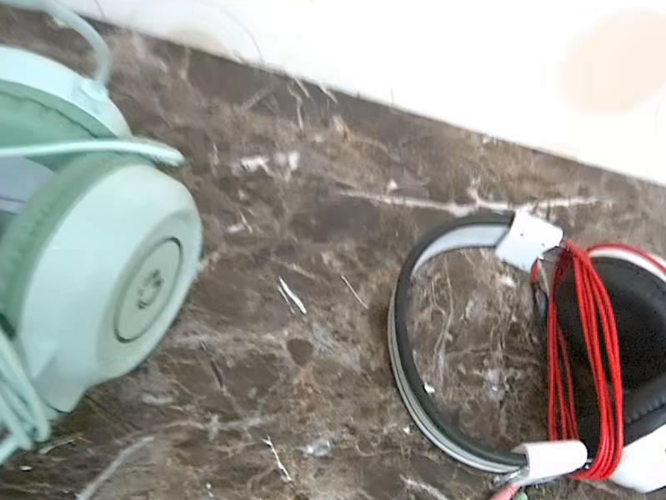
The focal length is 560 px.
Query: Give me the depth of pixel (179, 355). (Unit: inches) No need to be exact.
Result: Around 13 in.
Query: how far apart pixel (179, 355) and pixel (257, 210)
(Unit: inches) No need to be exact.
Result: Around 4 in.
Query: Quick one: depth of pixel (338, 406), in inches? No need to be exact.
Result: Around 13 in.
